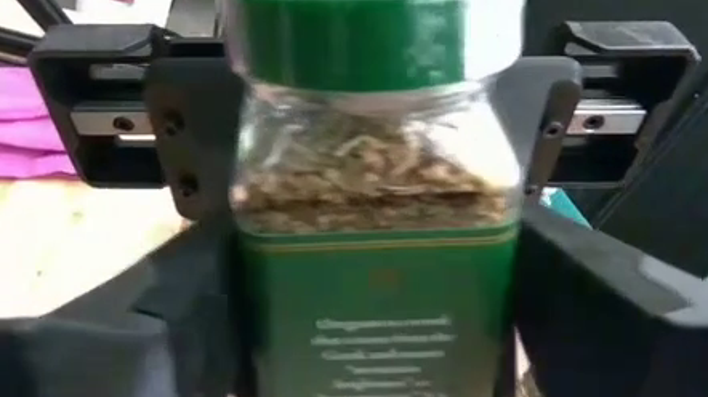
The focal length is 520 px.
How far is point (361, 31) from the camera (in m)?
0.066
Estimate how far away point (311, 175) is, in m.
0.073
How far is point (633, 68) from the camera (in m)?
0.143
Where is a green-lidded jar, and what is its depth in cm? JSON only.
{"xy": [375, 32], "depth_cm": 6.6}
